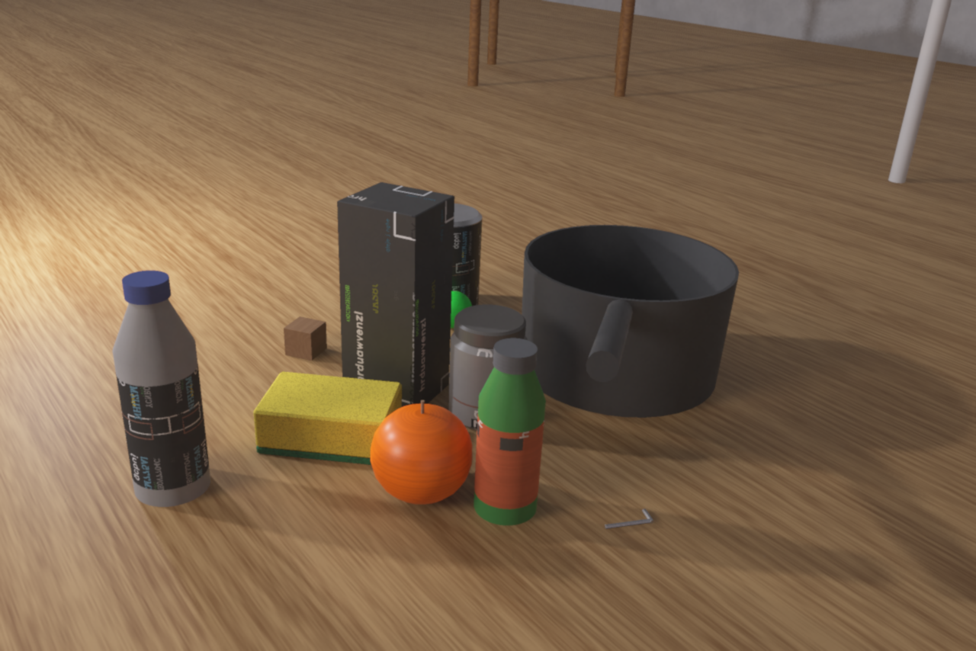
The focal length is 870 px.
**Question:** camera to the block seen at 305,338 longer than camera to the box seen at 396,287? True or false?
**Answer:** True

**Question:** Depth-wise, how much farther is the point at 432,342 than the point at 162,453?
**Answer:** 149 mm

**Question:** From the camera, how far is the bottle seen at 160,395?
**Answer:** 597 mm

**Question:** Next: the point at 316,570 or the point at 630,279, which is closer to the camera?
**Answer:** The point at 316,570

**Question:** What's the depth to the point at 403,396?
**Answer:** 758 mm

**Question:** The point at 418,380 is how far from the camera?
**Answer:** 755 mm

